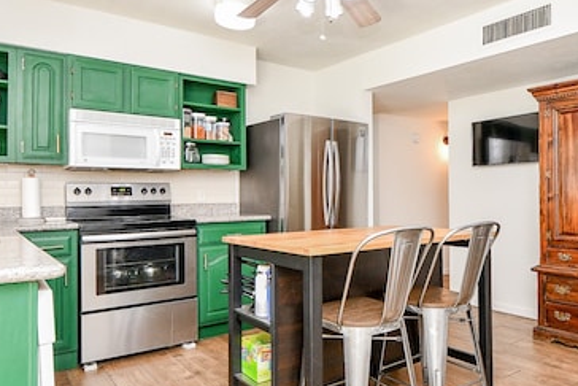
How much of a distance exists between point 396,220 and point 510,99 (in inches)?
91.1

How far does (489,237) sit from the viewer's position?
227cm

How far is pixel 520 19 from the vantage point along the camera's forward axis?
311 cm

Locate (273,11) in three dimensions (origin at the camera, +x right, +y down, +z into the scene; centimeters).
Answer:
(-10, -139, 353)

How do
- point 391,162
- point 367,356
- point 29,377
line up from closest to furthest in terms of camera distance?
point 29,377
point 367,356
point 391,162

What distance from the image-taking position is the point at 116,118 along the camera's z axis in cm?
374

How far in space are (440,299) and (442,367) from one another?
0.34 m

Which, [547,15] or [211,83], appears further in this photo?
[211,83]

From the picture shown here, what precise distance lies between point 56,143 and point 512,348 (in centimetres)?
372

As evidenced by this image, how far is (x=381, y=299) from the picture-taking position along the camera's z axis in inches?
98.7

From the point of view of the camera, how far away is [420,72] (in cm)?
389

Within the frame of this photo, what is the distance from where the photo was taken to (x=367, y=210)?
455 centimetres

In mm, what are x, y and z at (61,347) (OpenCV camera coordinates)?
(-1502, 1025, 3238)

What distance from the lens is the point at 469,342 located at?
3.42 metres

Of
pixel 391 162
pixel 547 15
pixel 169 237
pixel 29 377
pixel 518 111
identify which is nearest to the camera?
pixel 29 377

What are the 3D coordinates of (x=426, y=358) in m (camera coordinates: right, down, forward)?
(0.67, 0.80, 2.19)

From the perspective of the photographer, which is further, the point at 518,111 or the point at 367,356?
the point at 518,111

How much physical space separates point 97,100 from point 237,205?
63.9 inches

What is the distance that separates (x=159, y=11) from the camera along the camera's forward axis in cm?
368

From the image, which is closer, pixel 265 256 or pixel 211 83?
pixel 265 256

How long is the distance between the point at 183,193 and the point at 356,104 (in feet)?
6.32

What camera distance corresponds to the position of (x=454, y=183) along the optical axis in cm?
490

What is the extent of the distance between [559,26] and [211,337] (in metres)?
3.46
